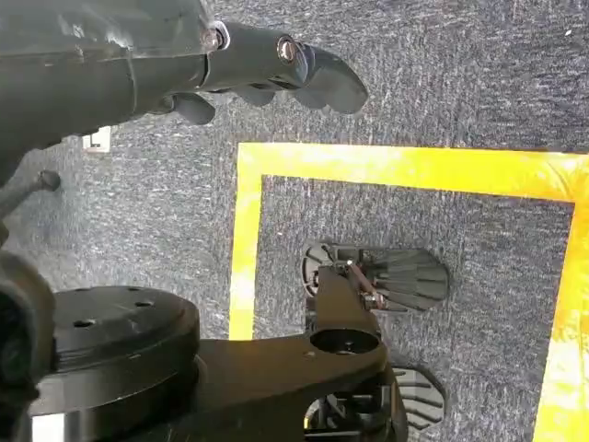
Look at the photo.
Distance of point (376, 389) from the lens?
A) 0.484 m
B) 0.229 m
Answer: B
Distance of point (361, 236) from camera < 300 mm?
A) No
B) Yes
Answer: A
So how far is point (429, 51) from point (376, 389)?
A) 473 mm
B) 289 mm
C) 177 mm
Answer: A
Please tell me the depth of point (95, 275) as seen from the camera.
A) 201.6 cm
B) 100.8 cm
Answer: B
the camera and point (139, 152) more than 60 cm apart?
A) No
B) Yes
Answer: B
